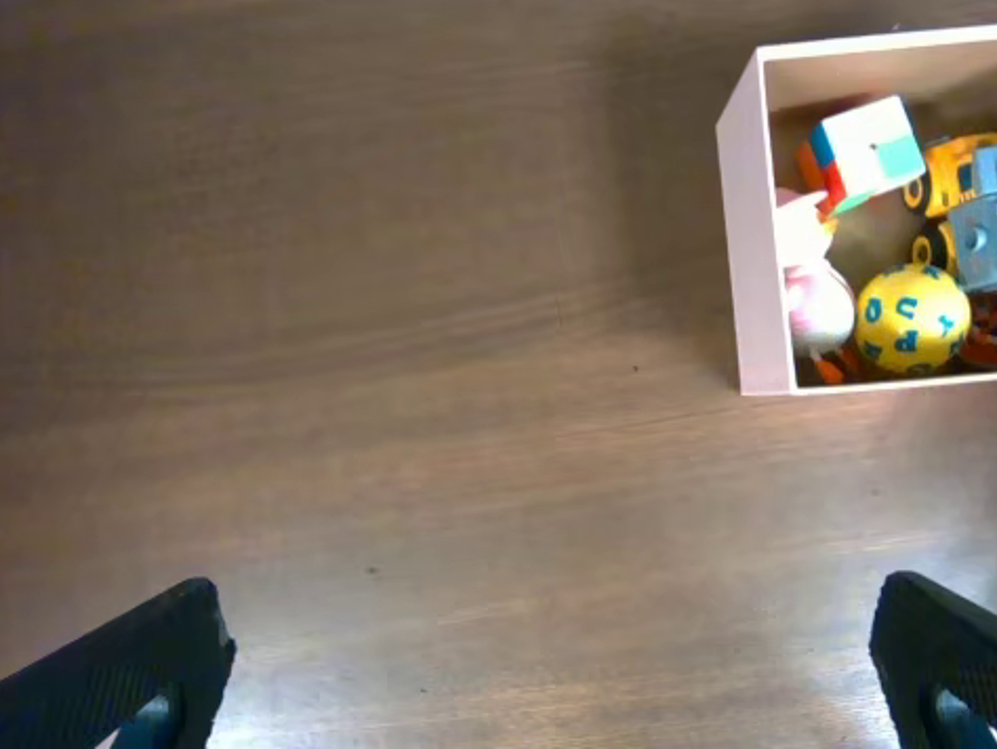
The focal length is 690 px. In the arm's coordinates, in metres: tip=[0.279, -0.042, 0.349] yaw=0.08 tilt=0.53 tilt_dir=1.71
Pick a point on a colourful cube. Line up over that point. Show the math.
Colourful cube: at (861, 160)
Spot straight below the gripper: (572, 462)
Offset right in the picture ≈ 0.172 m
Offset up in the picture ≈ 0.185 m
Picture right, in the arm's axes = (cos(yaw), sin(yaw)) = (cos(0.08), sin(0.08)) = (0.997, 0.080)
Picture up, in the arm's axes = (-sin(yaw), cos(yaw)) = (-0.080, 0.997)
Move = offset right · picture right + offset up · picture up = 0.172 · (0.997, 0.080) + 0.185 · (-0.080, 0.997) = (0.157, 0.198) m
Target = tip + move = (0.279, -0.042) + (0.157, 0.198) = (0.436, 0.156) m
Distance to move = √(0.157² + 0.198²) = 0.253 m
Already lined up (within 0.02 m)? 0.253 ≥ 0.02, so no
